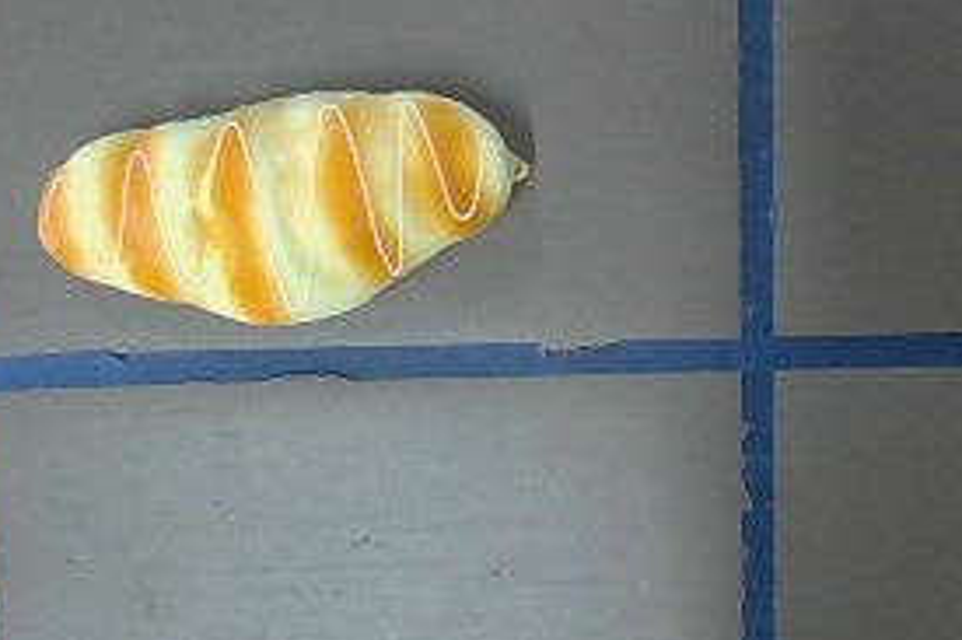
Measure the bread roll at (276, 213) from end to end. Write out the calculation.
Physical size ≈ 13.4 cm
Edge pixels: (58, 261), (523, 160)
Size in the image = √((523 − 58)² + (261 − 160)²) = 476 px
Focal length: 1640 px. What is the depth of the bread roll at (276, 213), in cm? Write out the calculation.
Distance = focal length × physical size ÷ size in the image = 1640 × 13.4 ÷ 476 = 46.2 cm
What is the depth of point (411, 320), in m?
0.485
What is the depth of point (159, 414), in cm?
49.3
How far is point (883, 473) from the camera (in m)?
0.488
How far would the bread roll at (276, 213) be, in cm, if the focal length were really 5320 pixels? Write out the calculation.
Distance = focal length × physical size ÷ size in the image = 5320 × 13.4 ÷ 476 = 149.8 cm
